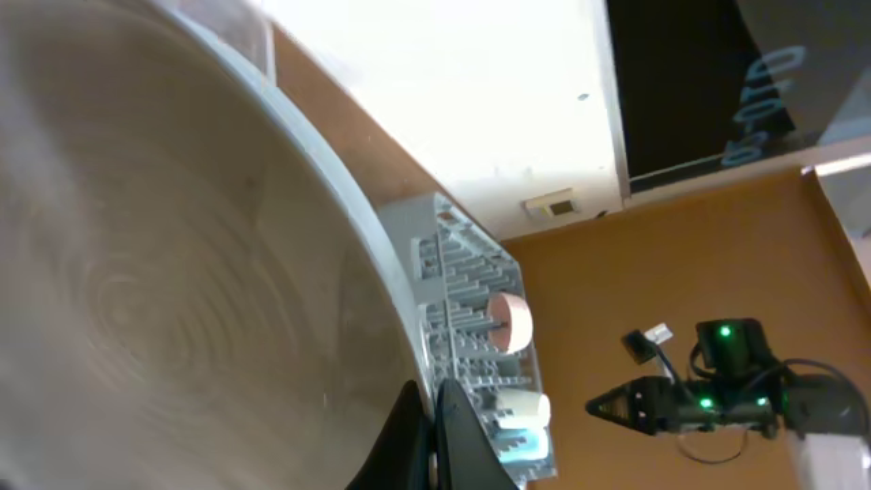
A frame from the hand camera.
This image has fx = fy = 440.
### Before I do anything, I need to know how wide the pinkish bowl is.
About 7.1 cm.

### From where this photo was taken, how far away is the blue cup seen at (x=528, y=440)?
The depth is 81.5 cm.

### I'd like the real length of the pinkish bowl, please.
I'd put the pinkish bowl at 10.4 cm.

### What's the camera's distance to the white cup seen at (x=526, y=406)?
79.5 cm.

